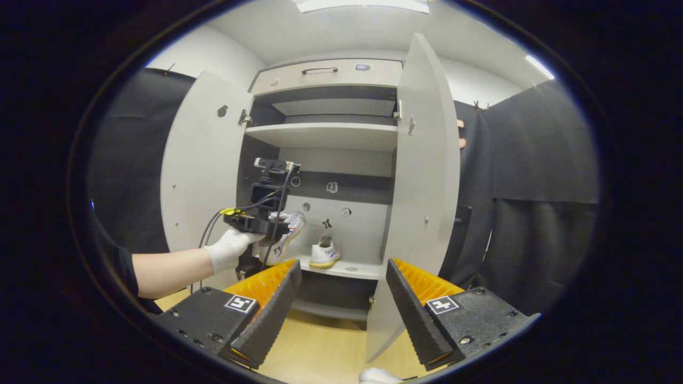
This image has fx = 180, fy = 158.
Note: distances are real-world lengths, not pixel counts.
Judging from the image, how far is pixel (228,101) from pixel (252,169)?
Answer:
roughly 292 millimeters
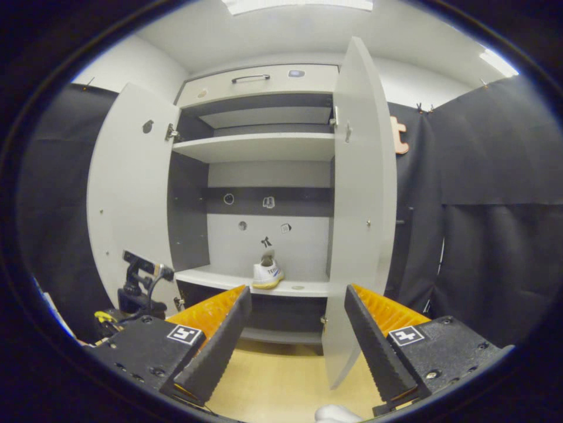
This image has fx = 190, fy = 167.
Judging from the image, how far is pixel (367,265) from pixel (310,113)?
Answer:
roughly 590 millimeters
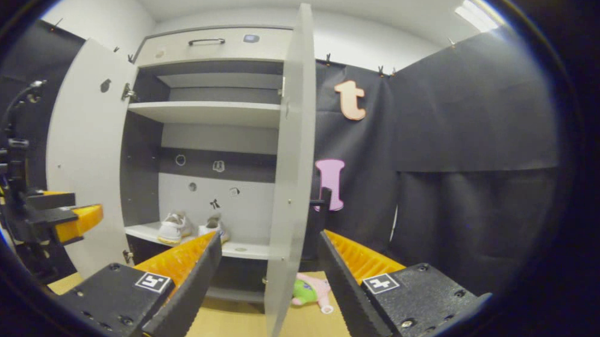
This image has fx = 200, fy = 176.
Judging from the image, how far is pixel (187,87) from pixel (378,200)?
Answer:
roughly 1221 millimeters
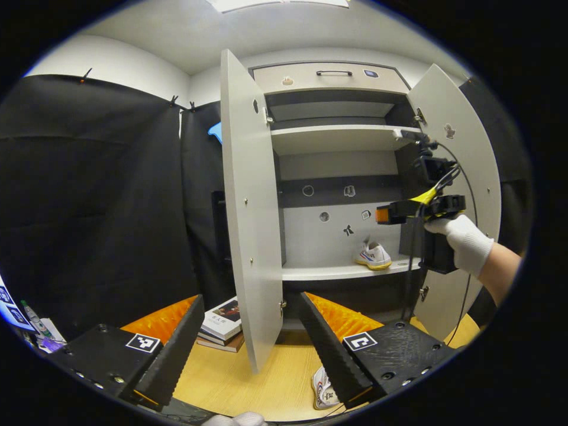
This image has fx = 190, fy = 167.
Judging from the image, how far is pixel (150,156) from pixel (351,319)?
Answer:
roughly 973 millimeters
